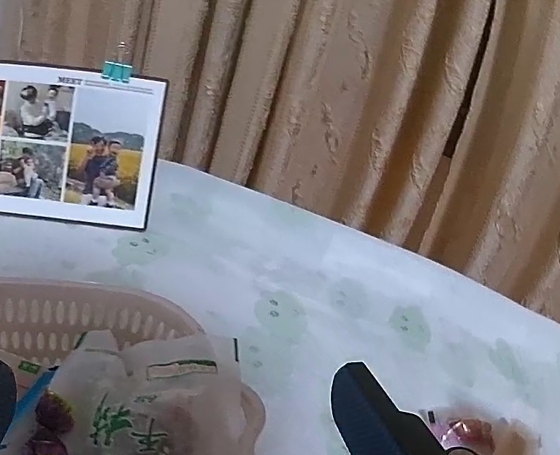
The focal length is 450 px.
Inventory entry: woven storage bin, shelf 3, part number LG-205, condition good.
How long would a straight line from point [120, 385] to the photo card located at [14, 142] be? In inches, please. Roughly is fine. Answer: 11 inches
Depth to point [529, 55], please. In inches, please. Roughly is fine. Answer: 28 inches
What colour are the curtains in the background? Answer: The curtains are brown or tan.
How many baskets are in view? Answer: There is one basket in view.
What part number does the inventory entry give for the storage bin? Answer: LG-205
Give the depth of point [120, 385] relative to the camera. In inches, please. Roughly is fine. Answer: 7 inches
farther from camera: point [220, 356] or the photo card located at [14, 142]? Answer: The photo card located at [14, 142]
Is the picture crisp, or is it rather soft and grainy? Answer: The picture is rather soft and grainy, with little fine detail.
